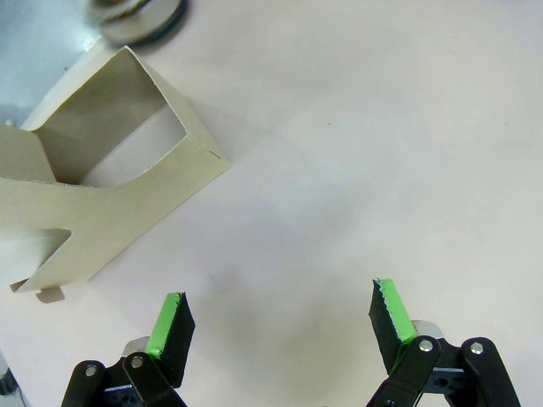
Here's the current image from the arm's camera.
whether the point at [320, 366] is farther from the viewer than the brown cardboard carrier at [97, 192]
yes
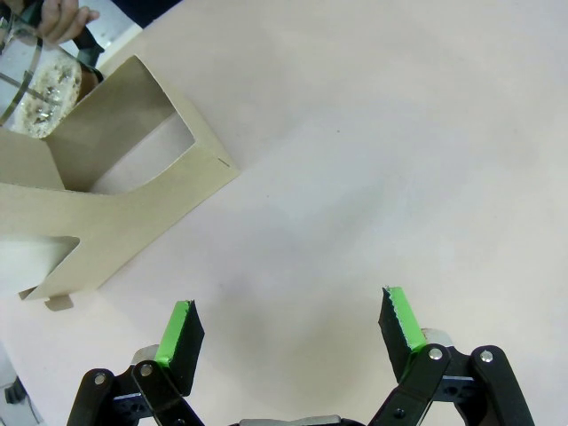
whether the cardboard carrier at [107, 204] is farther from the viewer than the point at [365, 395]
no
